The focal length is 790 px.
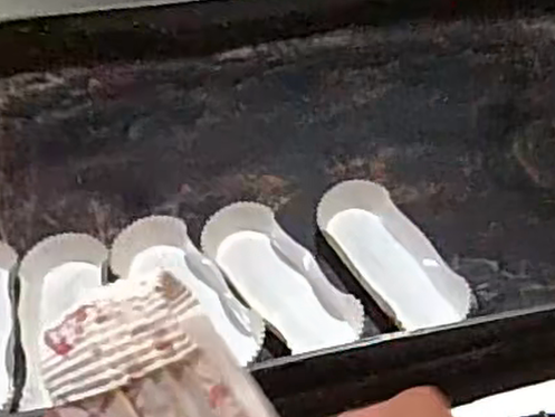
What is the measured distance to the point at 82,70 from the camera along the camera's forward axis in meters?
0.797

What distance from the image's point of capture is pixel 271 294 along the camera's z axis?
0.630 meters

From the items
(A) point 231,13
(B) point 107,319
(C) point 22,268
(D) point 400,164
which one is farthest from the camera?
(A) point 231,13

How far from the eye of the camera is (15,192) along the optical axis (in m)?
0.721

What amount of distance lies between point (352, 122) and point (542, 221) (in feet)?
0.659

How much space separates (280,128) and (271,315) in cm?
19.7

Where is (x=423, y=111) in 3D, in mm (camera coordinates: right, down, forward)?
(144, -95, 763)

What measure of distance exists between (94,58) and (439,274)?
0.403m

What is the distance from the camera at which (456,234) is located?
65.8 centimetres

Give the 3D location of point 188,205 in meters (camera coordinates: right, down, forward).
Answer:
(-0.072, -0.002, 0.688)

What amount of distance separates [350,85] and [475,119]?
0.126 m

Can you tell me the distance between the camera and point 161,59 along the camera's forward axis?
0.801 m

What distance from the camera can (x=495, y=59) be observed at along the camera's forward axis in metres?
0.802

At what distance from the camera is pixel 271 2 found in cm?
80.8

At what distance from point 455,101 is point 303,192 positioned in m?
0.203

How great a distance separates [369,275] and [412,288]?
3.6 centimetres

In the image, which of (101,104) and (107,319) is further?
(101,104)

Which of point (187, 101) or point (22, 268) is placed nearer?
point (22, 268)

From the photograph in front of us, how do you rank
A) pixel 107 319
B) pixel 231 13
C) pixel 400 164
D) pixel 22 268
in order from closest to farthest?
pixel 107 319
pixel 22 268
pixel 400 164
pixel 231 13

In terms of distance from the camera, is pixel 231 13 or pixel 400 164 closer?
pixel 400 164

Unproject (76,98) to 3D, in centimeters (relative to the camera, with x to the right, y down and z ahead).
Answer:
(-18.0, -9.9, 77.6)

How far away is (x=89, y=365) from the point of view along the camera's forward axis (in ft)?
1.105

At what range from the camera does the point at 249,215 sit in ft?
2.155
